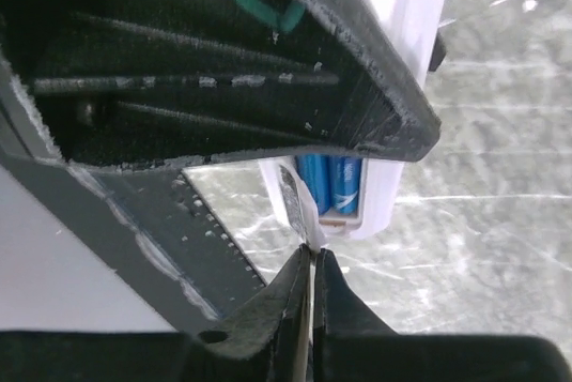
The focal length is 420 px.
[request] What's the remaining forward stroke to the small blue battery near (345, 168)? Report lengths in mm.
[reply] 7
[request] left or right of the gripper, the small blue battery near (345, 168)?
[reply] right
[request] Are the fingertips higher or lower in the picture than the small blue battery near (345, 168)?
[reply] lower
